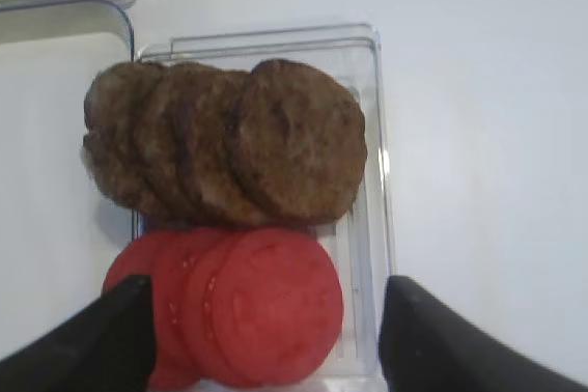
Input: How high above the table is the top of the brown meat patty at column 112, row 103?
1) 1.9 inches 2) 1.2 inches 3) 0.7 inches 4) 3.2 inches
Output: 4
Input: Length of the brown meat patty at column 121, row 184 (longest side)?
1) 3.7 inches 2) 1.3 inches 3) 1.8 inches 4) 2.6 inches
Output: 3
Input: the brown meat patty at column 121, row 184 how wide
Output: 0.7 inches.
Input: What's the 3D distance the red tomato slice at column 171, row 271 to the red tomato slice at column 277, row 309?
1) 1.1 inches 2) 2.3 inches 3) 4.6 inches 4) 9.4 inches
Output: 2
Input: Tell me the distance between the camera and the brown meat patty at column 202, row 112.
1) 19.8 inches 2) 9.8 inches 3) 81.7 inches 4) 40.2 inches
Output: 2
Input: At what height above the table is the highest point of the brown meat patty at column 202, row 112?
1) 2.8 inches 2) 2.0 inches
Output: 1
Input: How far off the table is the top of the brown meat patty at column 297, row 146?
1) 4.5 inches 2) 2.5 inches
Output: 2
